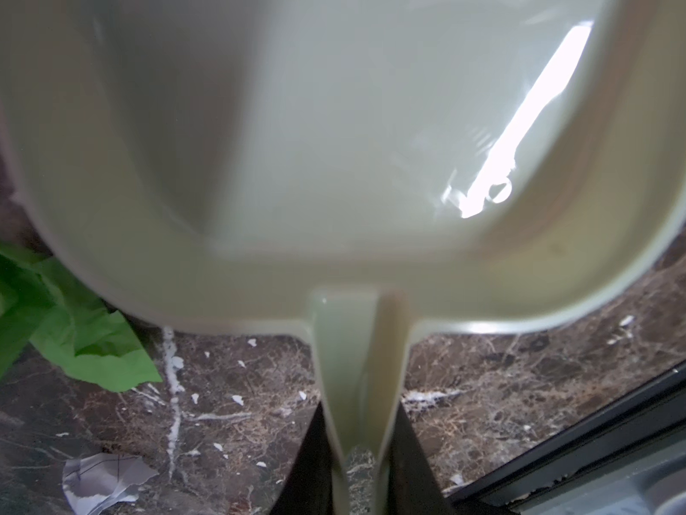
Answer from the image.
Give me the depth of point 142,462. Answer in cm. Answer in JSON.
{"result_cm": 20.1}
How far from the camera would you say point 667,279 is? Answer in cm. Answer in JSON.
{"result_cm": 9.9}
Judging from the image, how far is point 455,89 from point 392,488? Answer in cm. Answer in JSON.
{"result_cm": 8.7}
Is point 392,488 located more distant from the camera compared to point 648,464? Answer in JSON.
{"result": false}
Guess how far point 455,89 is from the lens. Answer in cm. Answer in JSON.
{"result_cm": 6.6}
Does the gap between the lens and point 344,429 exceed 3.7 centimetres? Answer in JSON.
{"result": true}
